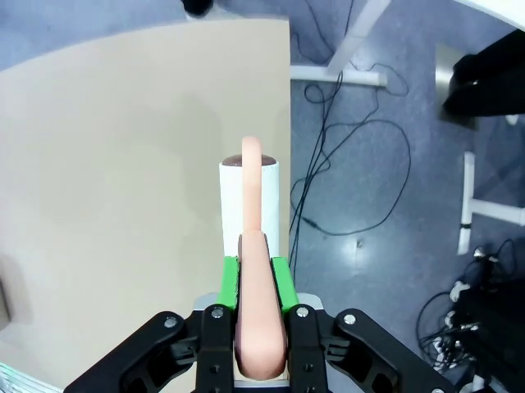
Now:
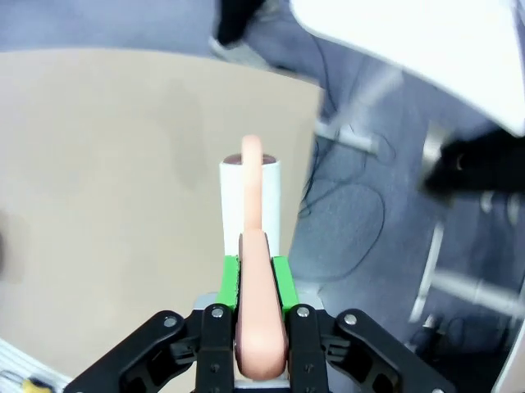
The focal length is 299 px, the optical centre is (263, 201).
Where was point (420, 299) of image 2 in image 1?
[464, 229]
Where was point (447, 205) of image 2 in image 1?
[472, 127]
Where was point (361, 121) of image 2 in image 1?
[362, 55]
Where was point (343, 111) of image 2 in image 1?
[340, 49]
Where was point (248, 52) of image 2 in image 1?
[223, 15]
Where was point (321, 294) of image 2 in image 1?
[360, 246]
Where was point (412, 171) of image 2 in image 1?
[428, 97]
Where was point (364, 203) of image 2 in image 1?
[385, 141]
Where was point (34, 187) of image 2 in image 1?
[15, 225]
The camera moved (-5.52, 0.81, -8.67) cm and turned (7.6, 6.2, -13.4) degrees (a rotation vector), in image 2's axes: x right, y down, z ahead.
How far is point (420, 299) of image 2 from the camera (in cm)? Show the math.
Match in image 1: (464, 229)
Lens distortion: too large to triangulate
Depth by eye ≈ 144.1 cm
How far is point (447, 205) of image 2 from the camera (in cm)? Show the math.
Match in image 1: (472, 127)
Lens distortion: too large to triangulate
Depth by eye ≈ 147.1 cm
